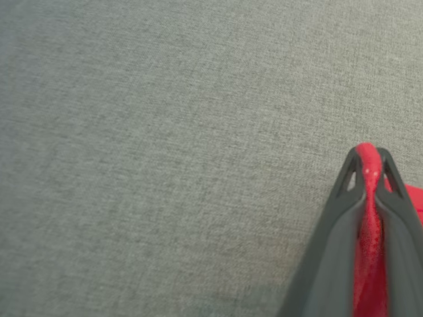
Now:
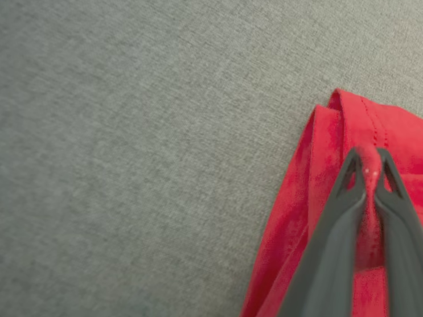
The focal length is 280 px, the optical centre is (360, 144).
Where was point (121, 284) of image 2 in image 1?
out of view
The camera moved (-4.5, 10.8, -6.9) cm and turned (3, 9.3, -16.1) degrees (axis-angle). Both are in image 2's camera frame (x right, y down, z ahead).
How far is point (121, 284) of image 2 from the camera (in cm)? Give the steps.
In image 1: out of view, so can't triangulate
Depth by eye ≈ 8.0 cm
